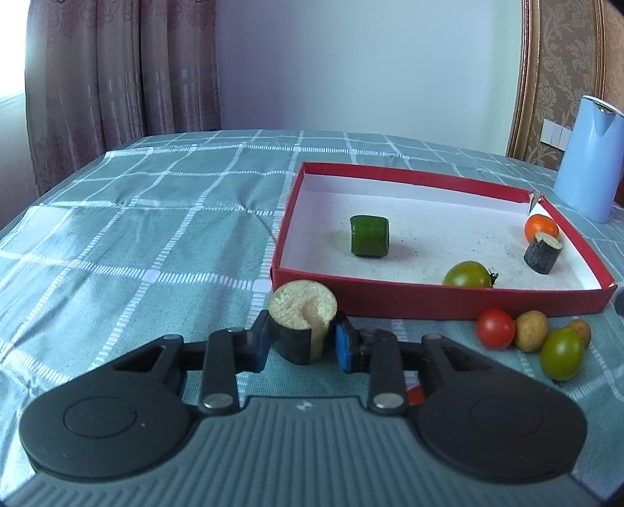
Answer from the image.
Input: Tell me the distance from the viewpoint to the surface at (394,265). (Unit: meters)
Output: 0.22 m.
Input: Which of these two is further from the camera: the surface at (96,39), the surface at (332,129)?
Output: The surface at (332,129).
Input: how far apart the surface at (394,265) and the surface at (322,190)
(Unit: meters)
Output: 0.14 m.
